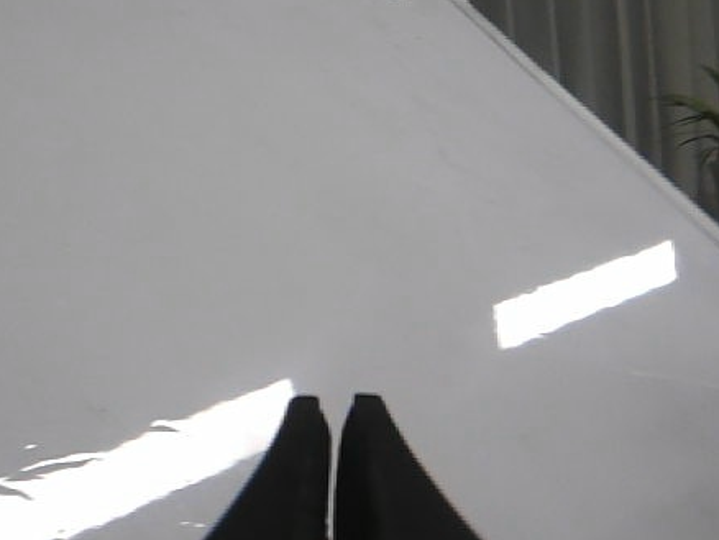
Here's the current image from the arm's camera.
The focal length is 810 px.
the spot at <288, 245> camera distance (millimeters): 474
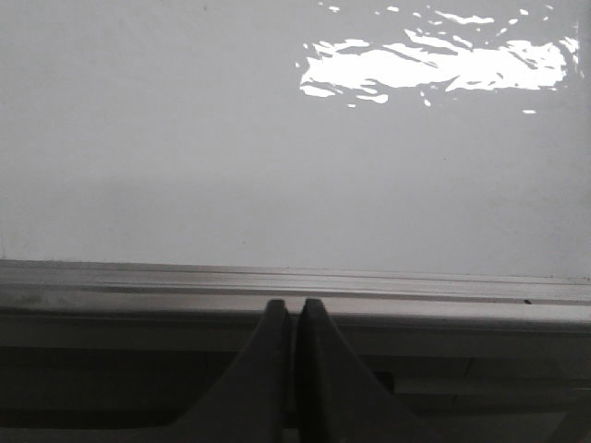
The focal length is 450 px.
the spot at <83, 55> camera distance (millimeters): 204
